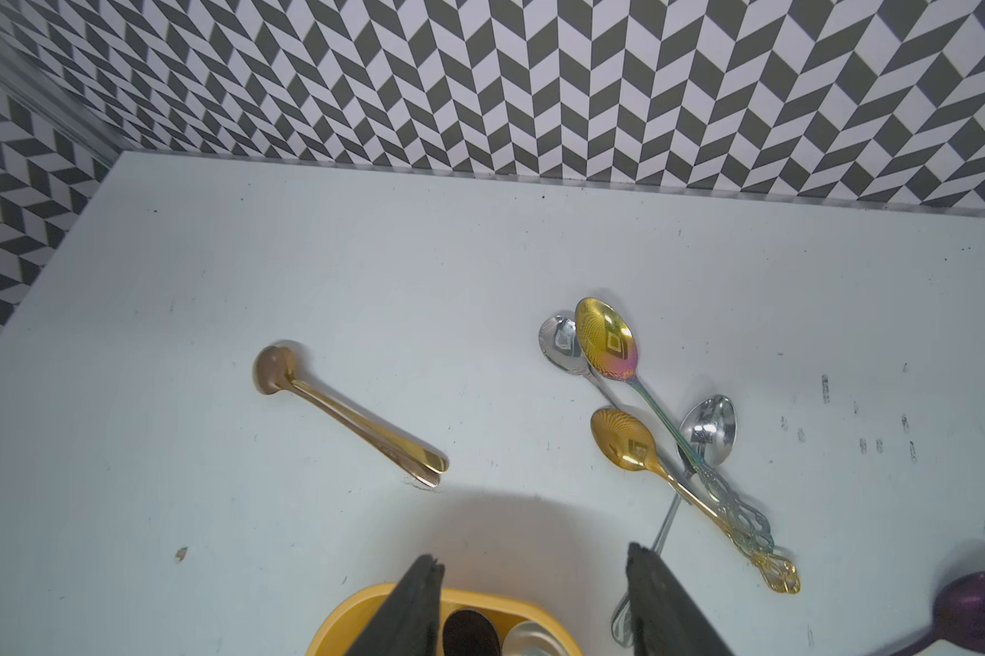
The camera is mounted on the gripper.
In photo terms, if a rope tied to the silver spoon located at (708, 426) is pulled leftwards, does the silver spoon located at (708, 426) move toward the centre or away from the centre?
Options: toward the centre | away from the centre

toward the centre

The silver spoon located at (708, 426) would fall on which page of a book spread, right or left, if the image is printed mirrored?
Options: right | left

left

